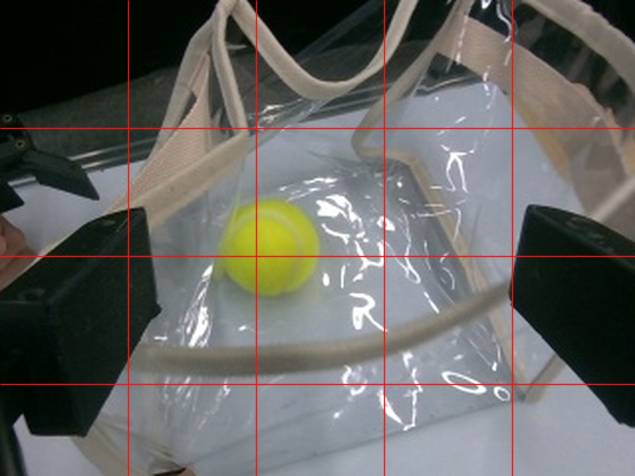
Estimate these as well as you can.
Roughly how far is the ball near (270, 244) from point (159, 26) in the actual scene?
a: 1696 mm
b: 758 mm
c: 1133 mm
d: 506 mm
c
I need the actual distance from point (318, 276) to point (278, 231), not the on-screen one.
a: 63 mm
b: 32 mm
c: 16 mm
a
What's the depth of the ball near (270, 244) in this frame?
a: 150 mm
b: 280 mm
b
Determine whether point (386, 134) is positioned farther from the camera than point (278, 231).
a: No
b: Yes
b
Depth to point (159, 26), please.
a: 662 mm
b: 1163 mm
b
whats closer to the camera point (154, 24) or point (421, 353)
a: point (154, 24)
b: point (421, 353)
b
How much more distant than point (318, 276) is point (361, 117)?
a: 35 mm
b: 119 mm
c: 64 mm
c
